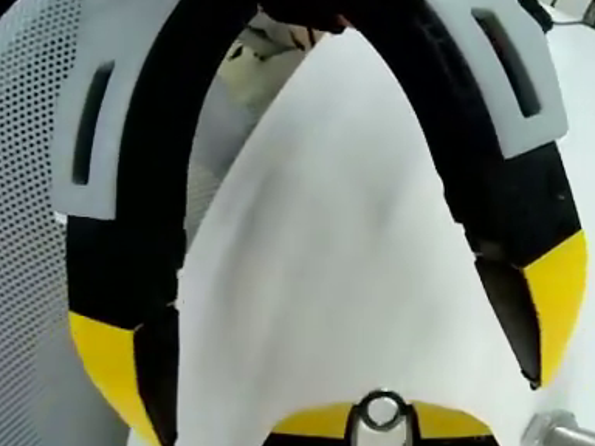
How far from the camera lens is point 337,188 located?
0.575ft

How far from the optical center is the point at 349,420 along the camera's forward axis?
0.087m

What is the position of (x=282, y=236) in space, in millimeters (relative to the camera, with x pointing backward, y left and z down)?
(-171, 8, 7)

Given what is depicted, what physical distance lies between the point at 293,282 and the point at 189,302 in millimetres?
59

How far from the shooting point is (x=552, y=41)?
0.202 m

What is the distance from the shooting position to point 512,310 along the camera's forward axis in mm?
66

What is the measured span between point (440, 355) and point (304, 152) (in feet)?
0.431

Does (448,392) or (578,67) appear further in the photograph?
(578,67)

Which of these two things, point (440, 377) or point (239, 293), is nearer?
point (440, 377)

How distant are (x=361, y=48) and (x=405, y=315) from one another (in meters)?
0.189

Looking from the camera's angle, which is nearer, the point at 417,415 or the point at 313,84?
the point at 417,415

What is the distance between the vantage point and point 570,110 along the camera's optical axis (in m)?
0.170

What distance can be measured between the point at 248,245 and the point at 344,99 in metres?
0.108

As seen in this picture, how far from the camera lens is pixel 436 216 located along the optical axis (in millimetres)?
159

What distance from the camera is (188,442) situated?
14.0 centimetres

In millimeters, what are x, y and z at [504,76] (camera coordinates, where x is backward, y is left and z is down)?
(-53, -40, -32)

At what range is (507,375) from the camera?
0.399 feet

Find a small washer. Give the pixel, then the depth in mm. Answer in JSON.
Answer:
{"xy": [383, 414], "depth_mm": 116}
